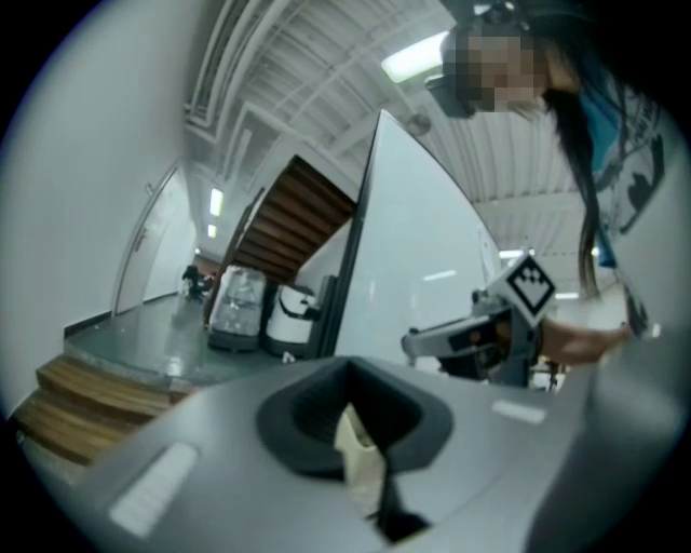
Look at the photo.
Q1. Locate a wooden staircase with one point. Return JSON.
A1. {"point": [293, 216]}

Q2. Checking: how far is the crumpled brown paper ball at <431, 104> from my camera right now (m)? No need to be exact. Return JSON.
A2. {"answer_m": null}

